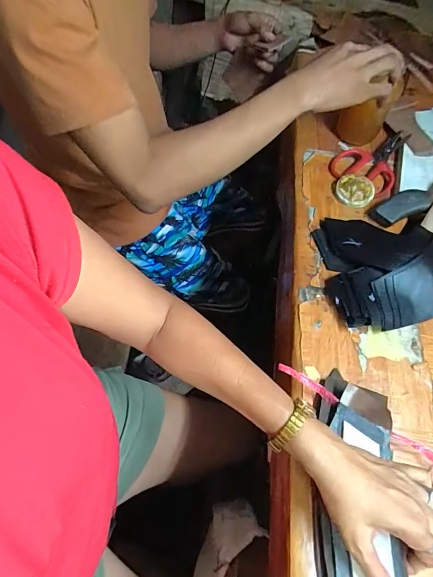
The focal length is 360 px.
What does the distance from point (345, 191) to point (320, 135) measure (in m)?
0.15

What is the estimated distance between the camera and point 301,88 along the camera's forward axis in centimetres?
46.5

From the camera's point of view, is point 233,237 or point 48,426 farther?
point 233,237

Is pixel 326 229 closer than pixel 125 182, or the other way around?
pixel 125 182

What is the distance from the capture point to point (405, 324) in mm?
460

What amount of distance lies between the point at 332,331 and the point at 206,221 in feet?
1.68

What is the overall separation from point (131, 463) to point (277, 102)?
556 mm

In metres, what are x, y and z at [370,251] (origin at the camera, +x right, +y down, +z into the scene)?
(0.210, -0.051, 0.493)

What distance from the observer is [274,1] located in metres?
0.98

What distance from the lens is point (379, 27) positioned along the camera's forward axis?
990 mm

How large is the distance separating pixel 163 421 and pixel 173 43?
31.50 inches

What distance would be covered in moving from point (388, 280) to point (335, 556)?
310mm

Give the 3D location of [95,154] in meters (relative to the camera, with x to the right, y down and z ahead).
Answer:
(-0.156, -0.171, 0.463)

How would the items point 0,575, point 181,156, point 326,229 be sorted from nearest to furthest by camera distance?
point 0,575, point 181,156, point 326,229

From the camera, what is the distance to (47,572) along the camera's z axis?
0.23 metres

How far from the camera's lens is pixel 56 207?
251 mm

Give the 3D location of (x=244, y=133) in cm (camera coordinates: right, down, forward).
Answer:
(3.7, -20.3, 47.1)

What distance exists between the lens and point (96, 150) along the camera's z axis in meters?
0.46

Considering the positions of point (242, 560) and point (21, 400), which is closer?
point (21, 400)

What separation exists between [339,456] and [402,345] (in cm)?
19.6

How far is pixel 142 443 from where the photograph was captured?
22.34 inches

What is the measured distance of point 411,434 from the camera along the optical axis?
1.308 ft

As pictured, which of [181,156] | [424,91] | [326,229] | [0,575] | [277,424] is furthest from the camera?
[424,91]
